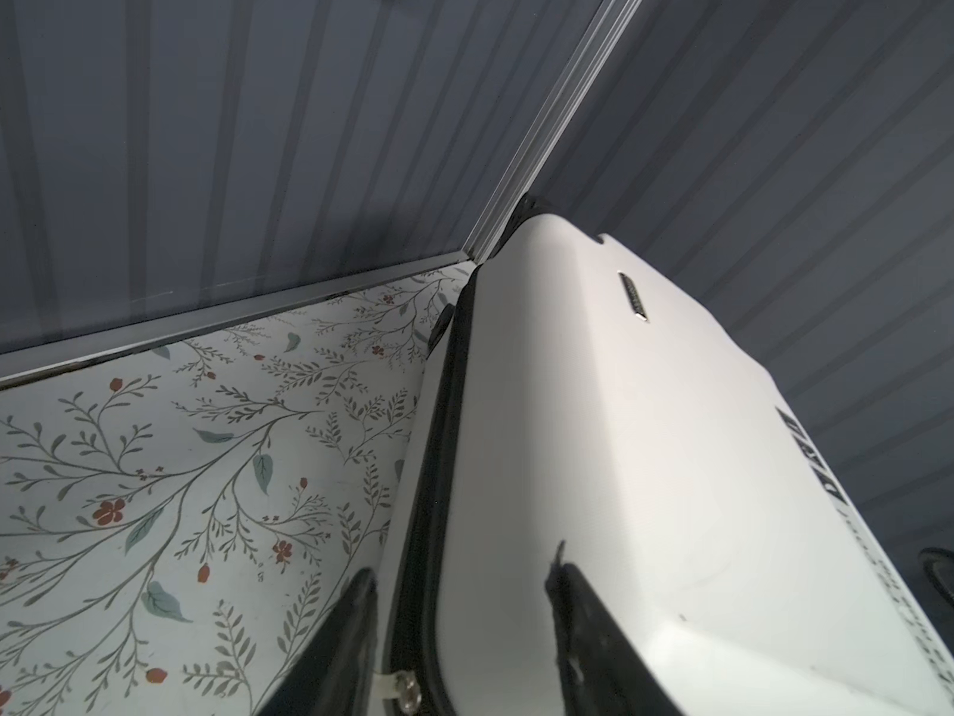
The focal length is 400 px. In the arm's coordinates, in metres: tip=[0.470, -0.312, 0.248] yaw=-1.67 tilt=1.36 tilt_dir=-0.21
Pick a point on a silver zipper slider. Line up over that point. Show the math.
Silver zipper slider: pixel (406, 692)
Where the gripper would land: below the image
Offset right in the image ~ 0.020 m
Offset up in the image ~ 0.000 m
Image right, in the arm's axes = (cos(yaw), sin(yaw)) = (cos(-1.67), sin(-1.67)) = (-0.099, -0.995)
Image up, in the arm's axes = (-sin(yaw), cos(yaw)) = (0.995, -0.099)
Move = offset right * image right + offset up * image up = 0.020 * (-0.099, -0.995) + 0.000 * (0.995, -0.099) = (-0.002, -0.020) m
Target = tip + move = (0.470, -0.312) + (-0.002, -0.020) = (0.468, -0.332) m
Distance to move = sqrt((-0.002)**2 + (-0.020)**2) = 0.02010 m
Lined up before the move (within 0.02 m)? 0.02010 >= 0.02, so no
